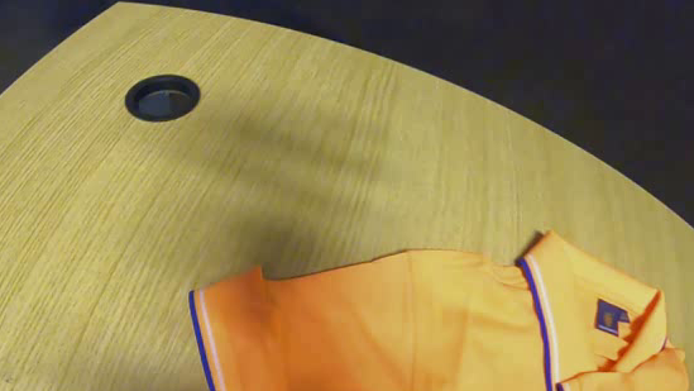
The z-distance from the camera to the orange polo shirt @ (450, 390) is 19.0 centimetres.
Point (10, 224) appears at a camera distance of 18.0 centimetres.
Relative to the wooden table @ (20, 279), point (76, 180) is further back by 4.8 centimetres.
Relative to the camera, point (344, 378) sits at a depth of 17.8 centimetres.
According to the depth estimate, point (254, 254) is 21.5 centimetres from the camera.
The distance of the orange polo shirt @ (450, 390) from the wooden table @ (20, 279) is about 24.9 centimetres.
